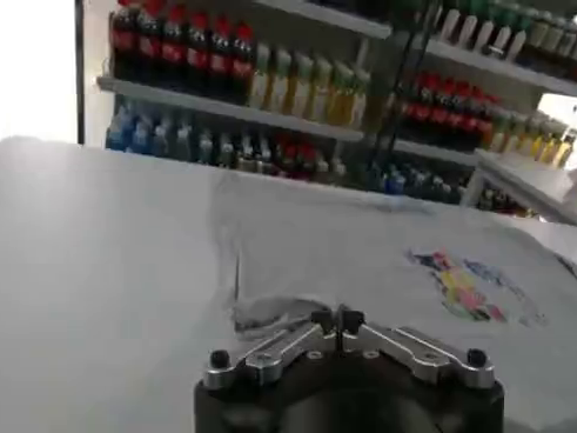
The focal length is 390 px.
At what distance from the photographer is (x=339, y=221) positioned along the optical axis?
22.25 inches

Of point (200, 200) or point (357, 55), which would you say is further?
point (357, 55)

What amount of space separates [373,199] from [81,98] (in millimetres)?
930

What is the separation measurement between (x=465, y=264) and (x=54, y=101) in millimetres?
1897

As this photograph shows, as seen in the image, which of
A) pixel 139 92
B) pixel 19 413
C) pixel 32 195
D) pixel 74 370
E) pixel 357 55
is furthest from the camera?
pixel 357 55

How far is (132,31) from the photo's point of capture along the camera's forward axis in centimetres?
119.4

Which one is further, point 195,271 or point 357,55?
point 357,55

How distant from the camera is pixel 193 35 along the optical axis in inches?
48.36

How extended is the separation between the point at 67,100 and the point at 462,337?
193.6 cm

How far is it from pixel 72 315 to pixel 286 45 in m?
1.486

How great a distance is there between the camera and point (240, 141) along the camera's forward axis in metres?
1.452

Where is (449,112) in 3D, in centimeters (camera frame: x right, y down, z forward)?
(61.7, -39.8, 145.0)

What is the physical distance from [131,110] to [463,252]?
1.317m

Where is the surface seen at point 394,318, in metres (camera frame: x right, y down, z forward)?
(0.110, 0.106, 0.396)

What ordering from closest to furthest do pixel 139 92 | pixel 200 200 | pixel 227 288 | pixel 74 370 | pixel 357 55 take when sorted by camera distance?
pixel 74 370 < pixel 227 288 < pixel 200 200 < pixel 139 92 < pixel 357 55

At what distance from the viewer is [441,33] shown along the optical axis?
1.350m

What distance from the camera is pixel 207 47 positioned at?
1244 millimetres

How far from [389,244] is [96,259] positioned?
364 mm

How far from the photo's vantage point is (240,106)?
1308 mm

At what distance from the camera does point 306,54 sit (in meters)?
1.367

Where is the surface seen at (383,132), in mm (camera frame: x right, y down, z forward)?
(333, -293, 1338)

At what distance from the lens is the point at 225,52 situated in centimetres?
125.7

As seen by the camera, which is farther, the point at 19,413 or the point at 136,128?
the point at 136,128
